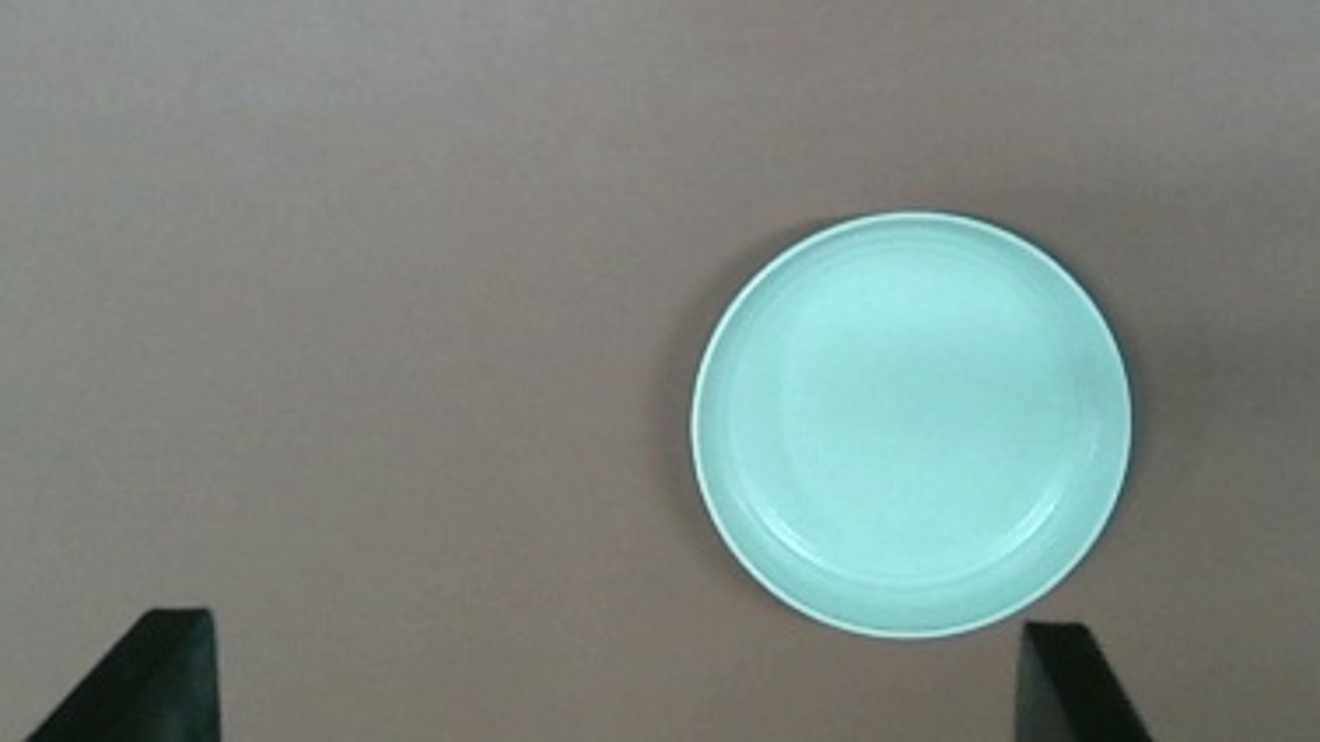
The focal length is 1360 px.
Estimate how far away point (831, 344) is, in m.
0.64
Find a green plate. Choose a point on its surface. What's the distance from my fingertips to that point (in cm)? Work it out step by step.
Where the fingertips would meet: at (622, 689), depth ≈ 16.4 cm
Green plate: at (912, 425), depth ≈ 63.7 cm
Ahead = object depth − fingertip depth = 63.7 − 16.4 = 47.3 cm
Right of the fingertips ≈ 10.6 cm
Down from the fingertips ≈ 5.5 cm
Total distance = √(ahead² + right² + down²) = √(47.3² + 10.6² + 5.5²) = 48.8 cm
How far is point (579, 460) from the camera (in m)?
0.65
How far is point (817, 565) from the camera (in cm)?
64.0
